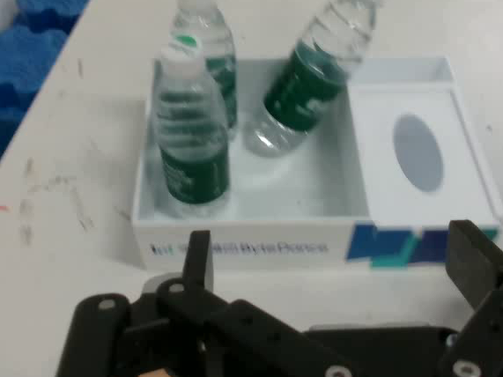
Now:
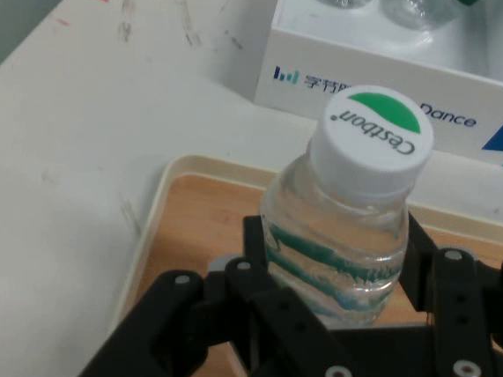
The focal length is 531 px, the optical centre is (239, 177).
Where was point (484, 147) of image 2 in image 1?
[346, 258]
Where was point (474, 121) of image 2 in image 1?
[325, 246]
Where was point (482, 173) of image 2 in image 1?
[351, 278]
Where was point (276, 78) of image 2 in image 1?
[155, 254]
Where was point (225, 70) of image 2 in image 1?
[118, 245]
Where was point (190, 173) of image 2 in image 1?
hidden
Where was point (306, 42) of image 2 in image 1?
[164, 227]
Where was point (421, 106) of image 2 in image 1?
[277, 244]
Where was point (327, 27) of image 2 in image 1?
hidden
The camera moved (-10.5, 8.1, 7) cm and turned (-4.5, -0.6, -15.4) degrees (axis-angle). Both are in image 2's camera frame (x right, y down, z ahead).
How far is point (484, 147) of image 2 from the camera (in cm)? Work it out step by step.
Same point in image 1: (346, 258)
Lens distortion: small
With the camera's turn undone = (346, 258) rotated by (4.5, 0.6, 15.4) degrees = (331, 242)
Parallax in x = 331 - 484 = -153 px
Pixels from centre = 331 - 239 = 92 px
Depth = (focal length * move right - pixels from centre * move ahead) / parallax = (531 * (-10.5) - 92 * 7) / (-153) = (-5575.5 - 644) / (-153) = -6219.5 / (-153) = 40.7 cm
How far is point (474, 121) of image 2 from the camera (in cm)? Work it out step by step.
Same point in image 1: (325, 246)
Lens distortion: small
With the camera's turn undone = (325, 246) rotated by (4.5, 0.6, 15.4) degrees = (314, 225)
Parallax in x = 314 - 474 = -160 px
Pixels from centre = 314 - 239 = 75 px
Depth = (focal length * move right - pixels from centre * move ahead) / parallax = (531 * (-10.5) - 75 * 7) / (-160) = (-5575.5 - 525) / (-160) = -6100.5 / (-160) = 38.1 cm
